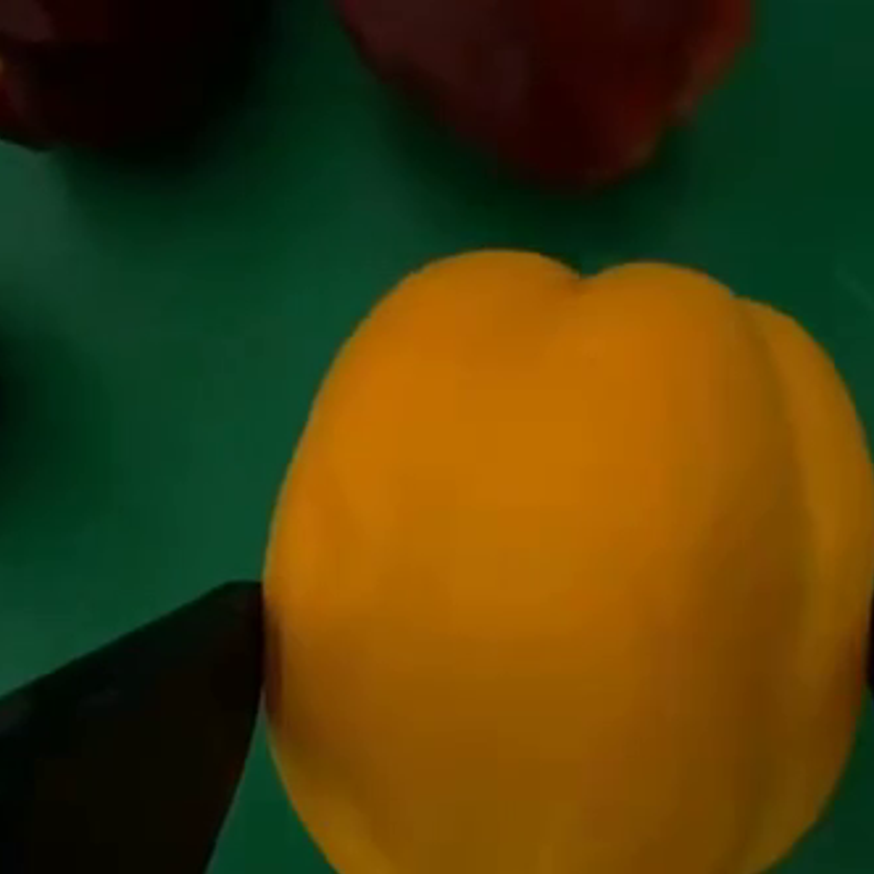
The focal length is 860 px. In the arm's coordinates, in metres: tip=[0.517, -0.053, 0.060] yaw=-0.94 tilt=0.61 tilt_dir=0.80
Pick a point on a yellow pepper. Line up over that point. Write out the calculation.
Yellow pepper: pixel (575, 593)
Going straight down, the gripper lands at: (582, 630)
Gap right in the image ≈ 0.001 m
Gap up in the image ≈ 0.001 m
Image right, in the arm's axes = (cos(yaw), sin(yaw)) = (cos(-0.94), sin(-0.94)) = (0.590, -0.808)
Image up, in the arm's axes = (-sin(yaw), cos(yaw)) = (0.808, 0.590)
Move = gap right × image right + gap up × image up = 0.001 × (0.590, -0.808) + 0.001 × (0.808, 0.590) = (0.001, 0.000) m
Target = tip + move = (0.517, -0.053) + (0.001, 0.000) = (0.518, -0.053) m
Length of the move = √(0.001² + 0.000²) = 0.001 m
Lined up before the move (within 0.02 m)? 0.001 < 0.02, so yes
